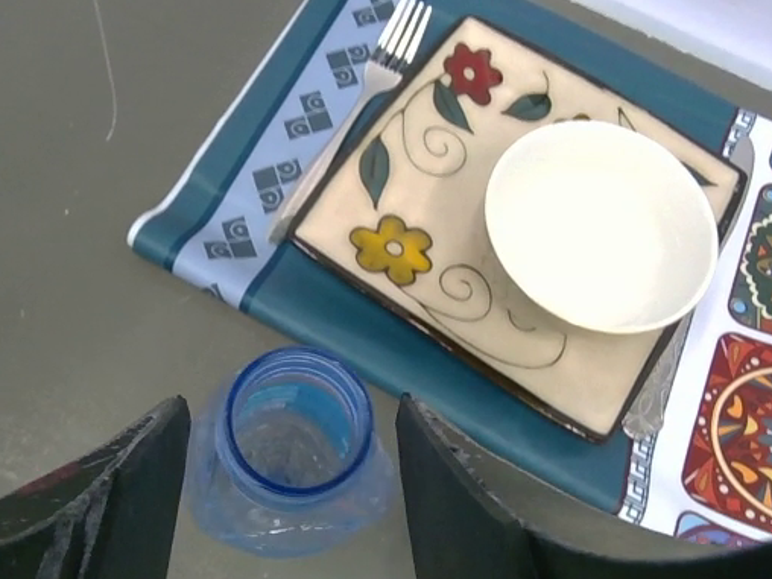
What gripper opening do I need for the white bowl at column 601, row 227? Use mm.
About 115mm.
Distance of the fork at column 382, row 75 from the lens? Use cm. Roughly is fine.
About 40cm.
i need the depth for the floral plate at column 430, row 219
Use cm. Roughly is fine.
About 36cm.
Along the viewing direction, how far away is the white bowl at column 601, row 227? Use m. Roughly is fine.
About 0.30m.
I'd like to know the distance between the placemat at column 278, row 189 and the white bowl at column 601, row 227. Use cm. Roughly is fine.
About 19cm.
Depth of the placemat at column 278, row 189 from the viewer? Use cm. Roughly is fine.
About 37cm.
